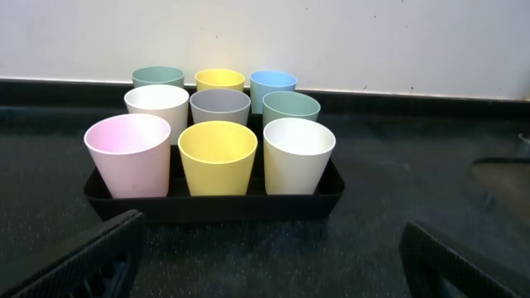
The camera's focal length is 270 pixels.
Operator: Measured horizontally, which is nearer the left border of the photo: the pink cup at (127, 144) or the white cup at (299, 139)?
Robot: the pink cup
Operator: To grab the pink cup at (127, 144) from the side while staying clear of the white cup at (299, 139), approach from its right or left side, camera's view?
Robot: left
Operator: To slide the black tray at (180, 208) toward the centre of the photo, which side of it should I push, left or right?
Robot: left
